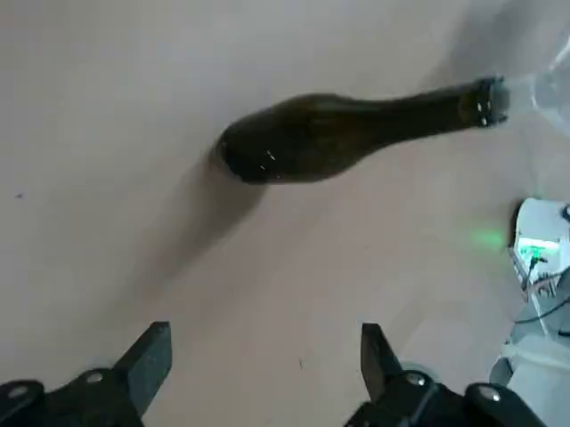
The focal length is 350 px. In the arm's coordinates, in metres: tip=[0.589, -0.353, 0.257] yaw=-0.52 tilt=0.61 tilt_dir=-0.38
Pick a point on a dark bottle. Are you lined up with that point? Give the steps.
Dark bottle: at (307, 138)
Going straight down, the gripper lands at: (145, 256)
Offset right in the picture: about 0.108 m
Offset up in the picture: about 0.115 m
Picture right, in the arm's axes = (cos(yaw), sin(yaw)) = (cos(-0.52), sin(-0.52)) = (0.868, -0.497)
Picture up, in the arm's axes = (-sin(yaw), cos(yaw)) = (0.497, 0.868)
Move = offset right * picture right + offset up * picture up = 0.108 * (0.868, -0.497) + 0.115 * (0.497, 0.868) = (0.151, 0.046) m
New position = tip + move = (0.589, -0.353) + (0.151, 0.046) = (0.740, -0.307) m
Length of the move = sqrt(0.151^2 + 0.046^2) = 0.158 m
Lined up (within 0.02 m)? 0.158 >= 0.02, so no
